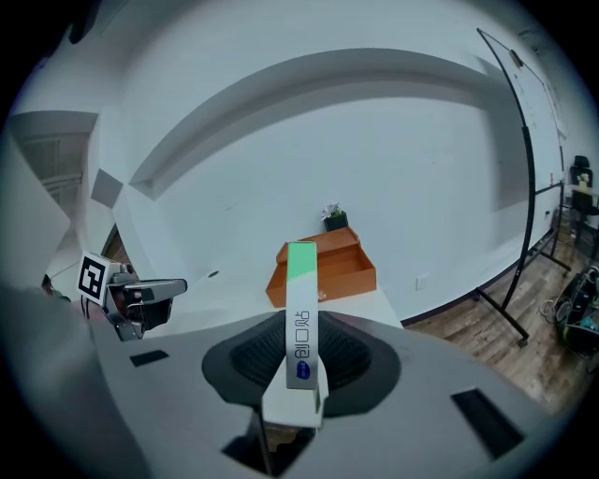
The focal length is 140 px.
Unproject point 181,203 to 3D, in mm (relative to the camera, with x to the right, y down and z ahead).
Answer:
(-833, -257, 801)

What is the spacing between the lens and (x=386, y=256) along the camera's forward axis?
779mm

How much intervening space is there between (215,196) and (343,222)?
2.455 ft

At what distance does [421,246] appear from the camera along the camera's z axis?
2.407 feet

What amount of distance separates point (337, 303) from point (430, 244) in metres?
0.858

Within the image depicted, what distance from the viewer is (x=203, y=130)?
63.5cm

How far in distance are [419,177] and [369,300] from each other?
776 millimetres

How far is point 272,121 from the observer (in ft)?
1.996

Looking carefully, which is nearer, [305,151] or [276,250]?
[305,151]

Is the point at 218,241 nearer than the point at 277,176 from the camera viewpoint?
No

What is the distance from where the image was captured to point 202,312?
1.493 ft

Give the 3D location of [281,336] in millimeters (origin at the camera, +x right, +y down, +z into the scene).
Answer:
(-14, 72, 93)

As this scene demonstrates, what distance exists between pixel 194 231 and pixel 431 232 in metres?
1.579

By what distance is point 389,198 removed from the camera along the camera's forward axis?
678 millimetres

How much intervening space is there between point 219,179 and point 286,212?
455 mm

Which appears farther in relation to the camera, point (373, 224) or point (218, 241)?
point (218, 241)

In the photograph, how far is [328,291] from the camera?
336 mm

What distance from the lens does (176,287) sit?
19.3 cm

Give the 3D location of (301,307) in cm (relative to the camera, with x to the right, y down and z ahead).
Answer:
(0.1, 4.9, 9.8)

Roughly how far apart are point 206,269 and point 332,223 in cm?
96.2

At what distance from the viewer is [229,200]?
76.4 cm
